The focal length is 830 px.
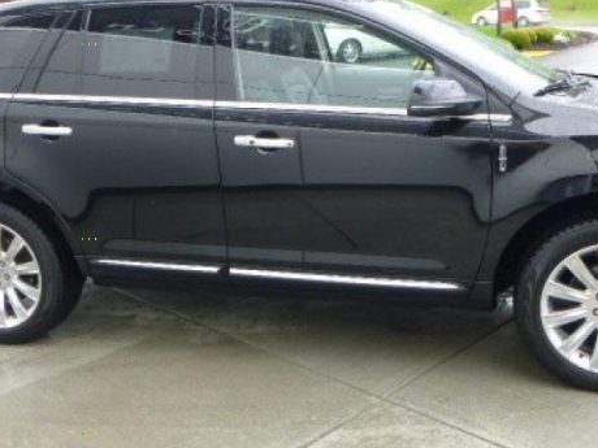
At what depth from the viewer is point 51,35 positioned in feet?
13.5

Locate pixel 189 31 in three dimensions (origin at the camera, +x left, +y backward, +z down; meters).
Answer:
(0.51, -3.87, -0.90)

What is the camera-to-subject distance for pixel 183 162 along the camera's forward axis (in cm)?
385

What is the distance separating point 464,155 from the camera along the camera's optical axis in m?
3.44

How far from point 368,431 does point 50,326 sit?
1.84 metres

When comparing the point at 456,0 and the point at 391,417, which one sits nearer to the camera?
the point at 391,417

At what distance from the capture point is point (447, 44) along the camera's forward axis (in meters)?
3.63

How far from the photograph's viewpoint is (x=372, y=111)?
3.56 metres

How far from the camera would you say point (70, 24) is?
161 inches

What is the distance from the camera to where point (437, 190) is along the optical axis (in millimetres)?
3501

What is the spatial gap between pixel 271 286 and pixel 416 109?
1093 mm

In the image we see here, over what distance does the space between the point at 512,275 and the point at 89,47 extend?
2.28 meters

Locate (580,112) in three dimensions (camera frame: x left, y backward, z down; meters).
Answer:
(-1.18, -3.40, -0.47)

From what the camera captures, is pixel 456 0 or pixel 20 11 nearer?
pixel 20 11

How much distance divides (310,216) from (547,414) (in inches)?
51.3

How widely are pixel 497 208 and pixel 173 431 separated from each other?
160 centimetres

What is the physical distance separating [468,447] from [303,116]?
1.53 meters

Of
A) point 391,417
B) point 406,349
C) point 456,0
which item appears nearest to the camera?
point 391,417

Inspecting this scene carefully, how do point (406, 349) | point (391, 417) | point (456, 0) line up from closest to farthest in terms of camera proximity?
point (391, 417) < point (406, 349) < point (456, 0)

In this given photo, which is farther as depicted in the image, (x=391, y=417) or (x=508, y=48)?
(x=508, y=48)

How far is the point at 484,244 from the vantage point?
3.51 metres

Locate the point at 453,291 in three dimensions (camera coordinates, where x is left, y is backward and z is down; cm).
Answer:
(-67, -361, 29)

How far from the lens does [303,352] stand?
13.4 feet
